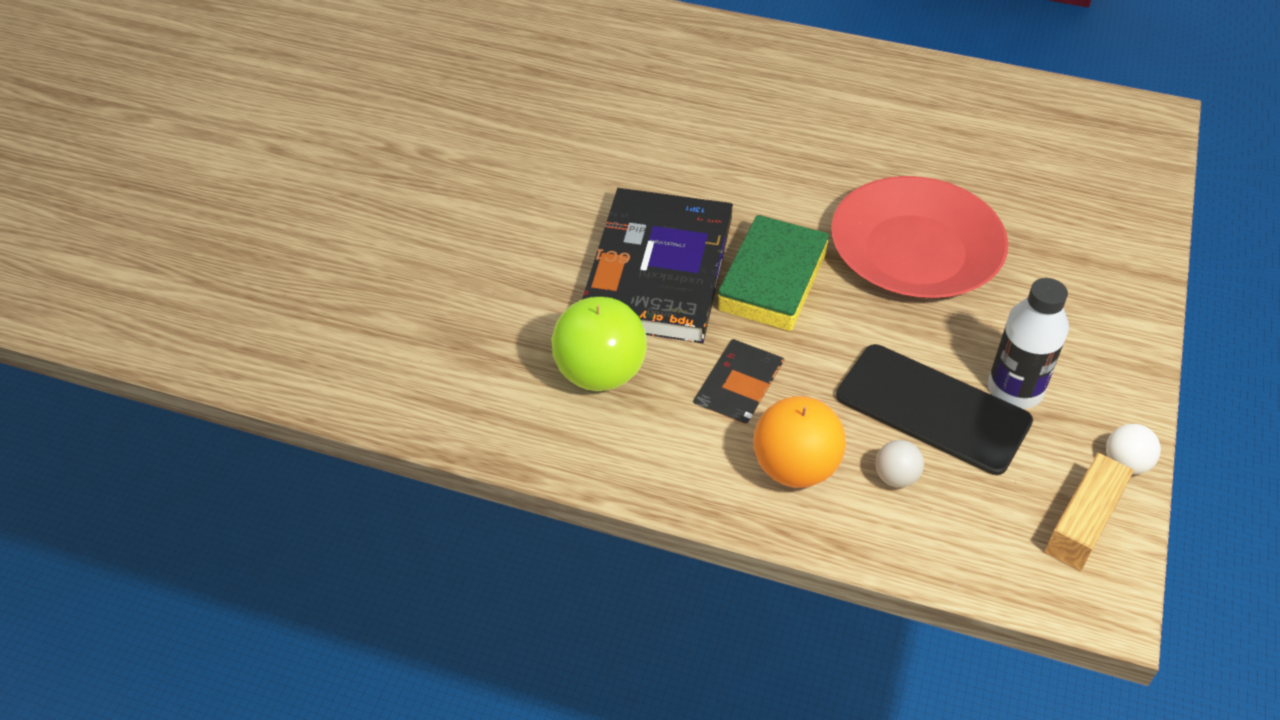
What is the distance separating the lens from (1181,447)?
6.266 ft

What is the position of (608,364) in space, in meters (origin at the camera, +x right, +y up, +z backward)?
(-0.027, -0.004, -1.106)

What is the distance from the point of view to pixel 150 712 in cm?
163.5

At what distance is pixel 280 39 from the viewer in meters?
1.502

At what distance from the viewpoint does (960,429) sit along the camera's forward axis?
1.119 meters

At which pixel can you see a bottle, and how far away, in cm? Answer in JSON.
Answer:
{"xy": [1030, 345], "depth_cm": 108.4}

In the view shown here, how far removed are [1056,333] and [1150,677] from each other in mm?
283

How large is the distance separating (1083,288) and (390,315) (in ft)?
2.173

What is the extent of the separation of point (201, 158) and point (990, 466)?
0.862m

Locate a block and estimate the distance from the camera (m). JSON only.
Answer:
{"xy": [1089, 511], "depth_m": 1.031}

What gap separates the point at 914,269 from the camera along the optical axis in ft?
4.108

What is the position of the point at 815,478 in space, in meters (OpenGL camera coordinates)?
(0.143, -0.097, -1.054)

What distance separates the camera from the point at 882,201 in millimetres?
1303

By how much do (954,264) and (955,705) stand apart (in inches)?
26.14

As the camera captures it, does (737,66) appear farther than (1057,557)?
Yes

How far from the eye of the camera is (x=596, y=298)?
44.63 inches

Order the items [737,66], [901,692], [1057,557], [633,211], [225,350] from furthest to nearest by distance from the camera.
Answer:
[901,692] > [737,66] > [633,211] > [225,350] > [1057,557]

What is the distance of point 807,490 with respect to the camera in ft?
3.566

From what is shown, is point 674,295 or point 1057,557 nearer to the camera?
point 1057,557
